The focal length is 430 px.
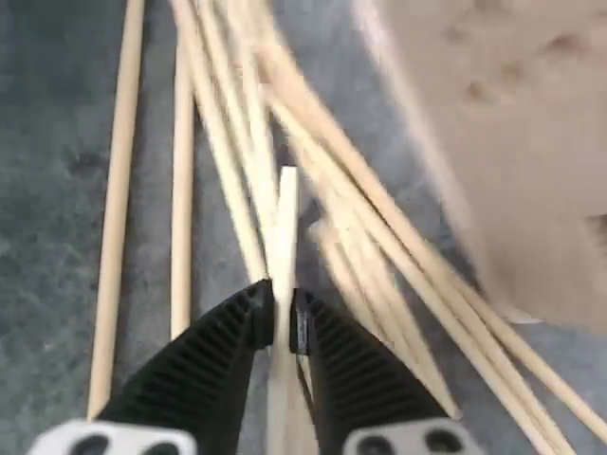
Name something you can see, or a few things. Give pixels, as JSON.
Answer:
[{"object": "basket wall", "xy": [512, 143]}]

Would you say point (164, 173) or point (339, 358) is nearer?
point (339, 358)

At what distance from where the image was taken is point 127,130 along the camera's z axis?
0.139 m

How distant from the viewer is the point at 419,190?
0.161 meters

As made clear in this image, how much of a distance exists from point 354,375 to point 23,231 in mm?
109

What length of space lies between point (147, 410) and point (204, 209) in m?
0.075

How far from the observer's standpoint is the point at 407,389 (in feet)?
0.298

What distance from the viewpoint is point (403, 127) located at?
16.1cm

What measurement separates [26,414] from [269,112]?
125mm

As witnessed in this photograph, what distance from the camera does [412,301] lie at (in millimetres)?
160

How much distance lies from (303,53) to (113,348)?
118 mm

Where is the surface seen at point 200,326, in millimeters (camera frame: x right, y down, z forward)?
(-24, 25, 107)

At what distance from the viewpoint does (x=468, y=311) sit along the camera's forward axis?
0.161m

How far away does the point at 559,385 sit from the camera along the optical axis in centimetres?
16.8

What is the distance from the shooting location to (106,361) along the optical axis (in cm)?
13.4

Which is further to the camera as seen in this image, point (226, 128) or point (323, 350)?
point (226, 128)

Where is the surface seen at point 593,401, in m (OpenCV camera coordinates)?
(0.119, 0.072, 0.174)
